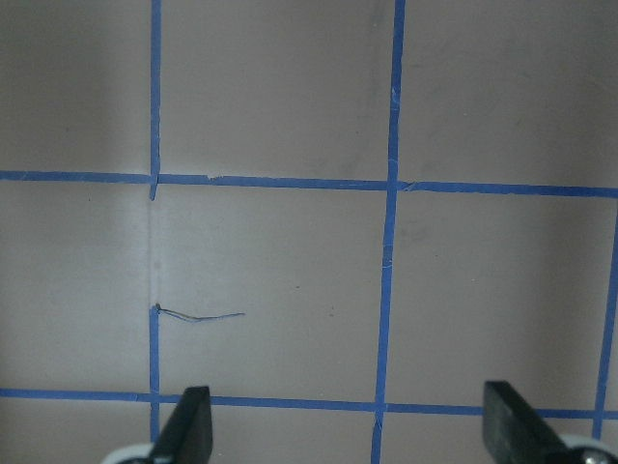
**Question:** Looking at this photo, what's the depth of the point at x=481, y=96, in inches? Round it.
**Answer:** About 18 inches.

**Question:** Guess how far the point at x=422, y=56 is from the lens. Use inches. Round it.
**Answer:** 18 inches or so.

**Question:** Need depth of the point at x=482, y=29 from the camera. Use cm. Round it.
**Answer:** I'd estimate 44 centimeters.

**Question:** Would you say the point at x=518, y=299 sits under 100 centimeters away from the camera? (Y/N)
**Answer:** Y.

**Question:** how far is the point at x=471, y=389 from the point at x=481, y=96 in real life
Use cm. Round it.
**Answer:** My estimate is 31 centimeters.

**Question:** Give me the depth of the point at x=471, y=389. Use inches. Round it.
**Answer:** 19 inches, roughly.

